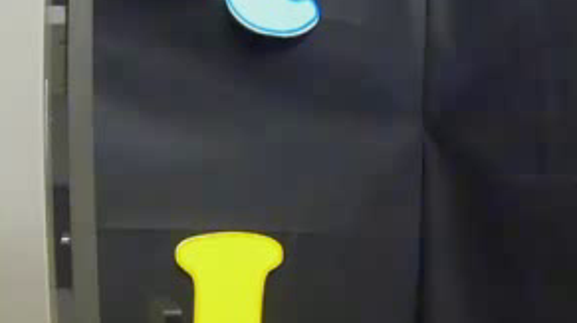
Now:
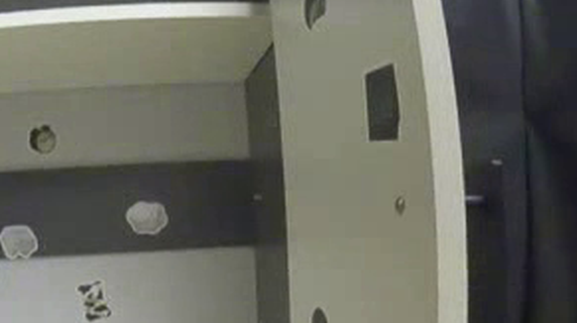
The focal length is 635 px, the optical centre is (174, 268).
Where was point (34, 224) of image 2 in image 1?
out of view
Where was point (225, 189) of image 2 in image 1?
hidden
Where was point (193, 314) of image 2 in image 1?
out of view
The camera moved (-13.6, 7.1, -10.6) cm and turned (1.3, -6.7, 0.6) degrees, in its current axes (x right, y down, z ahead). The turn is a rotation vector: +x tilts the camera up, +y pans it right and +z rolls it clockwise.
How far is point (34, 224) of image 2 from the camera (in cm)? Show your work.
In image 1: out of view, so can't triangulate
Depth by eye ≈ 78.4 cm
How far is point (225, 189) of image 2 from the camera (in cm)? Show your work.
In image 1: hidden, so can't triangulate
Depth by eye ≈ 79.1 cm
